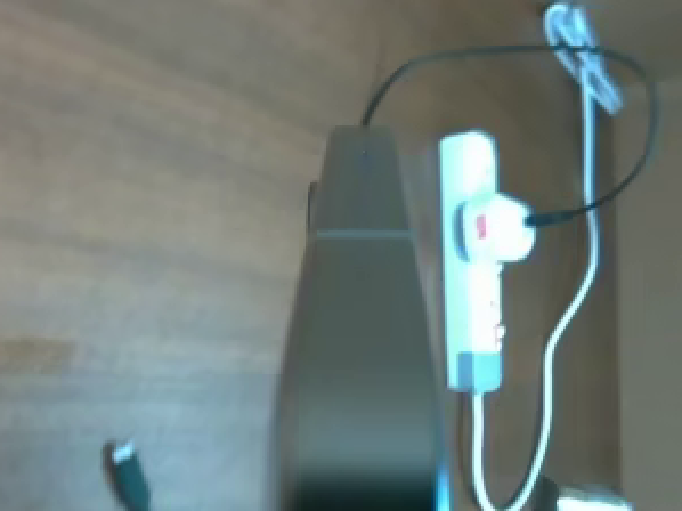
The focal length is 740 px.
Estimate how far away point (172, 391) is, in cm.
36.7
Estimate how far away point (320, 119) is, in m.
0.47
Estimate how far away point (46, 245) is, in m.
0.32
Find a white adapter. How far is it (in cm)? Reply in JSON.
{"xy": [486, 240], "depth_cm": 54.9}
